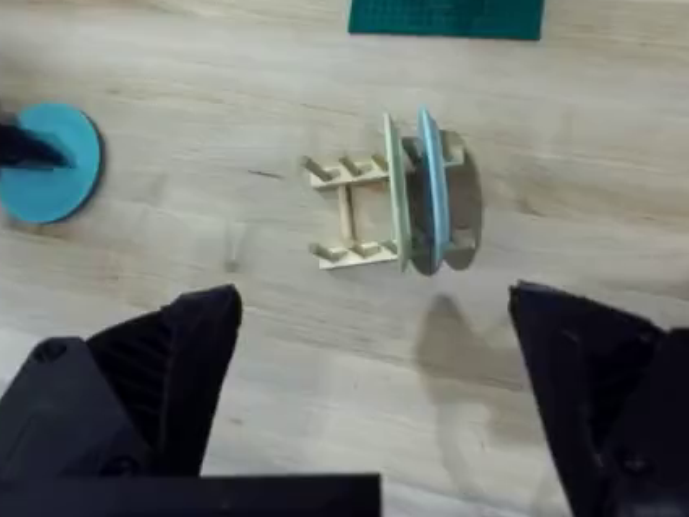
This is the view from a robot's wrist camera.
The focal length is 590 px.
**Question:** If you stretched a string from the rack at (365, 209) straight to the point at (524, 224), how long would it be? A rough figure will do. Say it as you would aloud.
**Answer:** Thirteen centimetres

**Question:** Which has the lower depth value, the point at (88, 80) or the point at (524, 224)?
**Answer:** The point at (524, 224)

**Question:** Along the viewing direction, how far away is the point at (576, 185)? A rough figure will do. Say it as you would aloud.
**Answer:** Forty-five centimetres

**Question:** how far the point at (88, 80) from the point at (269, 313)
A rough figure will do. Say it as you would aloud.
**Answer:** Twenty-nine centimetres

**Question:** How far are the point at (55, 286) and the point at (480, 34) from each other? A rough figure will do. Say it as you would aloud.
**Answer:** Forty-four centimetres

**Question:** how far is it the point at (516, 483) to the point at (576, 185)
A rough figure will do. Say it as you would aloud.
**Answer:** Twenty-three centimetres

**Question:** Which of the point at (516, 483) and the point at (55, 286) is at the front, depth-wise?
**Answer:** The point at (516, 483)

